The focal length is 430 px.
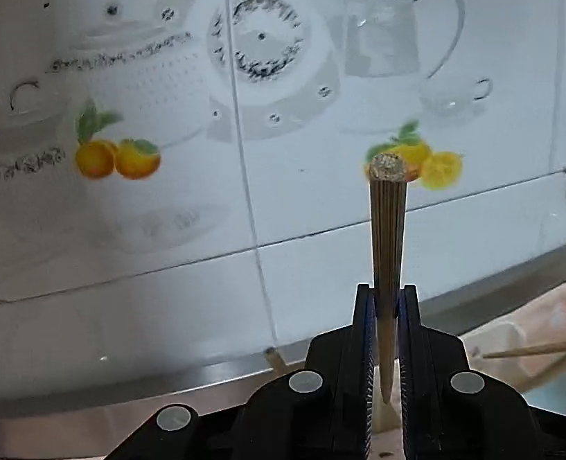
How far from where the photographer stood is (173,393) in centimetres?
35.8

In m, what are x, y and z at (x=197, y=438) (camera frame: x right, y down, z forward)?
(-0.018, 0.039, 0.073)

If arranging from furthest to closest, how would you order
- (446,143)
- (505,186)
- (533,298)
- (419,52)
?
(533,298) > (505,186) > (446,143) > (419,52)

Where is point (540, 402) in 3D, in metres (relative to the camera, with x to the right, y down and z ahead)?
(0.275, 0.204, 0.390)

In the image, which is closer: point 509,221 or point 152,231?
point 152,231

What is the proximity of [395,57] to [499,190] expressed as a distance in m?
0.185

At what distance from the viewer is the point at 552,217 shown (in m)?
0.433

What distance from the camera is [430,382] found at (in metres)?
0.081

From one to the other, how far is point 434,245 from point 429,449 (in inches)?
13.97

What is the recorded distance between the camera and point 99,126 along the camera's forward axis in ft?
0.911

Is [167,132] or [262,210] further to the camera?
[262,210]

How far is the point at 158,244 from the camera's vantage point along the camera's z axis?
12.85 inches

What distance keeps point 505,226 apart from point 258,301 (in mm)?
271

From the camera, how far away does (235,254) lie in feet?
1.141

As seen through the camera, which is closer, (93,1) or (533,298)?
(93,1)

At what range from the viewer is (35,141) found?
0.268 metres

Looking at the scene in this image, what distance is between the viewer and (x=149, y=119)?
0.285m

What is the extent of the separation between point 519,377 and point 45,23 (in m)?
0.444

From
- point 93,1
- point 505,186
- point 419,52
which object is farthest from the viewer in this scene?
point 505,186

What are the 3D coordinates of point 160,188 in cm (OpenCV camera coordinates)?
(-9.2, -2.8, 30.8)

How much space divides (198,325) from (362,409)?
0.307m

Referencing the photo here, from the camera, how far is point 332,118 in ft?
1.045

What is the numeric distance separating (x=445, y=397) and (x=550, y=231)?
46.7 cm
